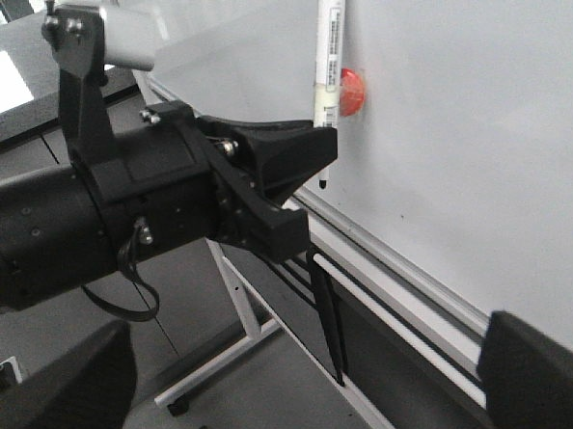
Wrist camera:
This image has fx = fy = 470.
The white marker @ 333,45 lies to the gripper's right.
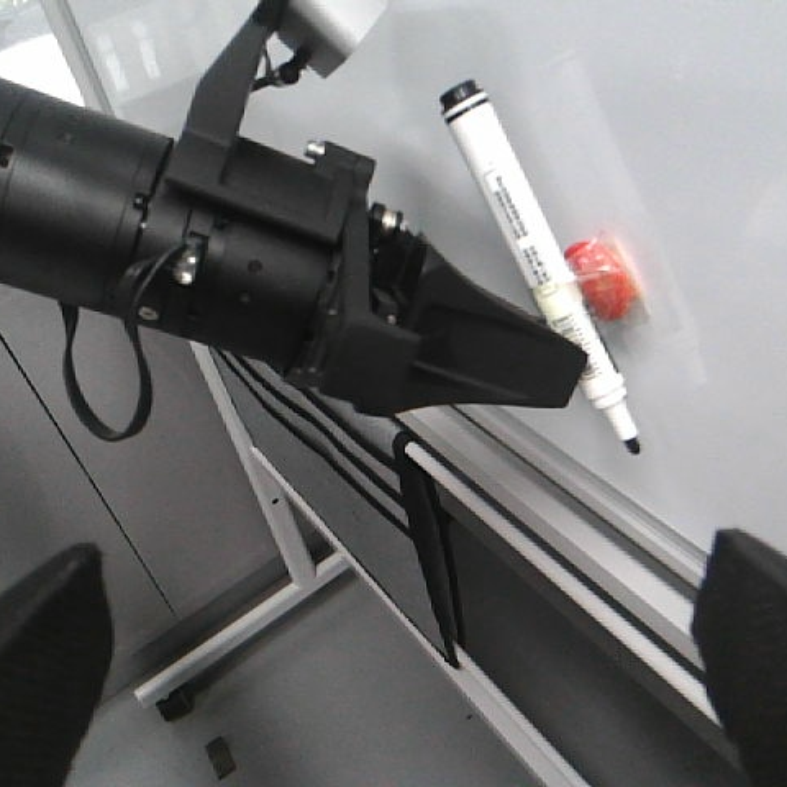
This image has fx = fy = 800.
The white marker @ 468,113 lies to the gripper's right.
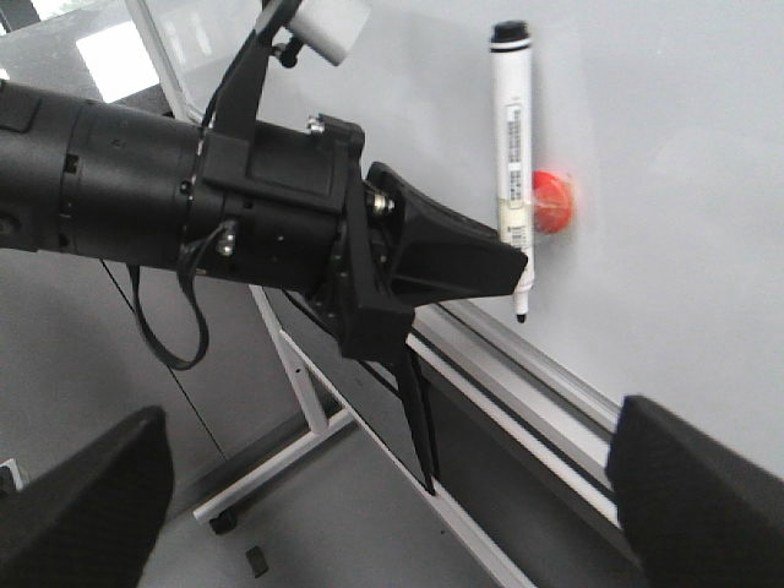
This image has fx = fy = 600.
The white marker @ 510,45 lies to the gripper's right.
